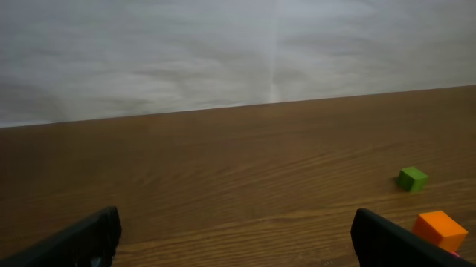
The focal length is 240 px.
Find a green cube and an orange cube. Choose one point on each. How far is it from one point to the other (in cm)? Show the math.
Green cube: pixel (413, 178), depth ≈ 35.5 cm
Orange cube: pixel (440, 228), depth ≈ 21.8 cm
Difference in the image plane ≈ 8.1 cm
Depth difference = 35.5 - 21.8 = 13.7 cm
Distance = √(difference in the image plane² + depth difference²) = √(8.1² + 13.7²) = 15.9 cm
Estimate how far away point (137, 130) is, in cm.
54.0
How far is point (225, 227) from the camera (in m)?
0.308
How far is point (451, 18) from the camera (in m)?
0.675
